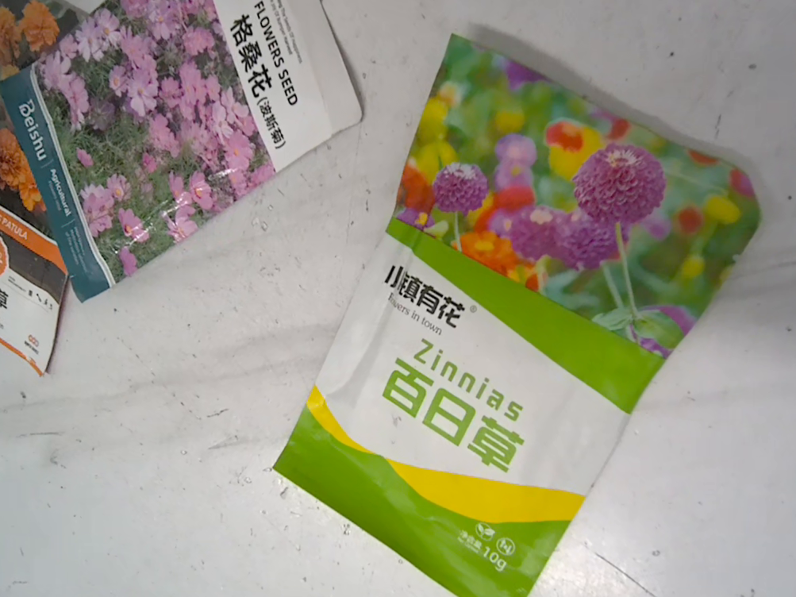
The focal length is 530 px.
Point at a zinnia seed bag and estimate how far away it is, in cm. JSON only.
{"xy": [571, 230], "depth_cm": 19.2}
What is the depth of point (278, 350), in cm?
25.4
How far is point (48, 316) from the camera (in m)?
0.307
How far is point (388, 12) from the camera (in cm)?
21.6
